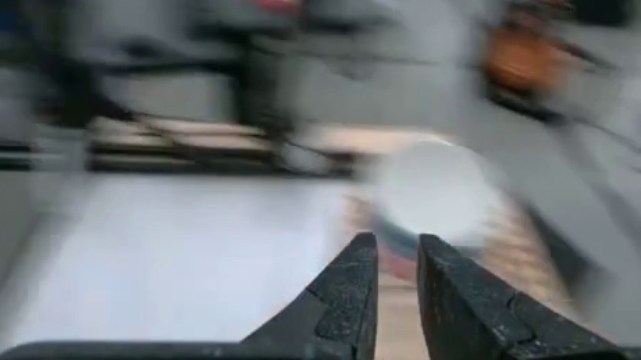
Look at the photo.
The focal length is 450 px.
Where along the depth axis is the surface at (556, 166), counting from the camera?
257.4 centimetres

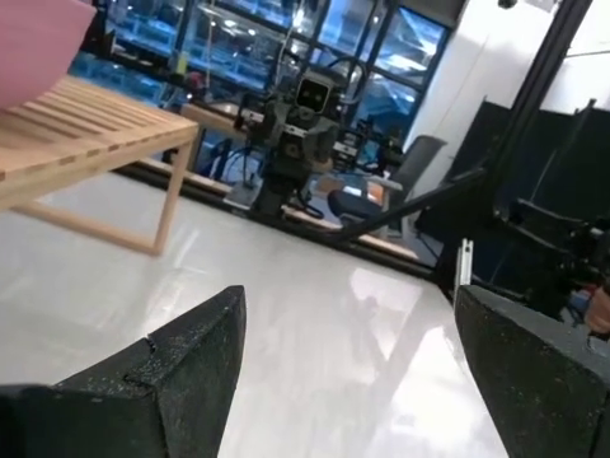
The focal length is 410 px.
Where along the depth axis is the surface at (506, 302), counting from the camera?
9.1 centimetres

